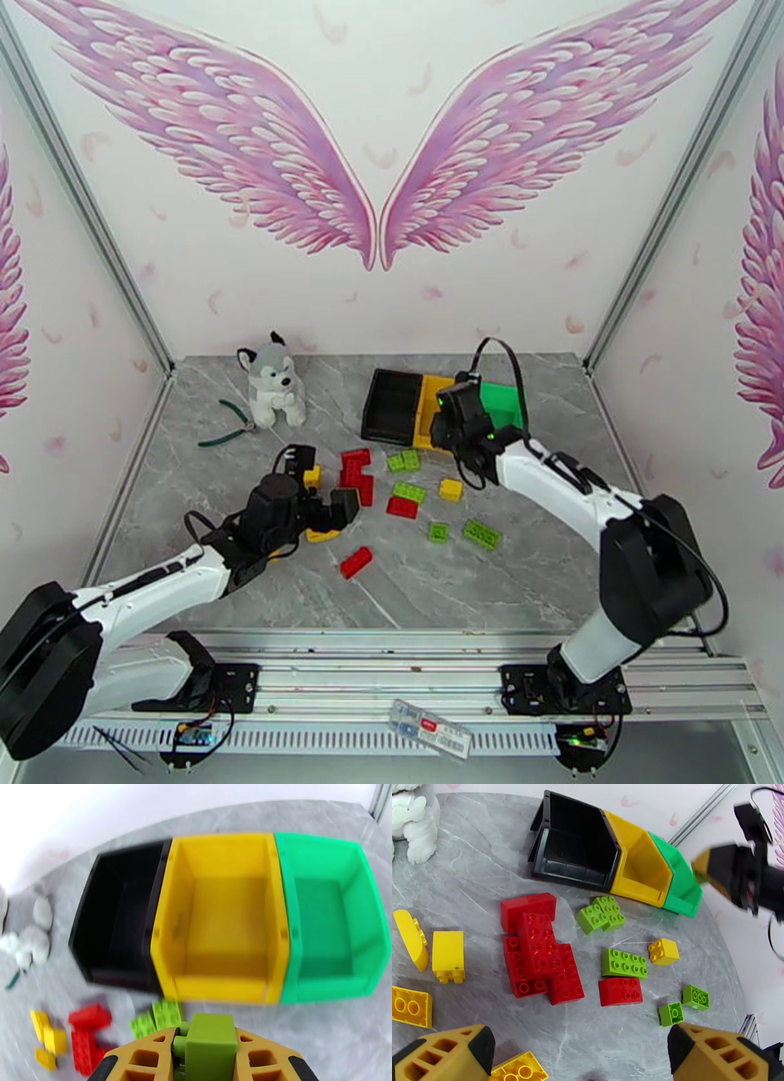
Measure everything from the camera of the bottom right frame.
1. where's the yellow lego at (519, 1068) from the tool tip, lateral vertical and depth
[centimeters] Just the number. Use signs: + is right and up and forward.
(-5.7, -8.3, 1.8)
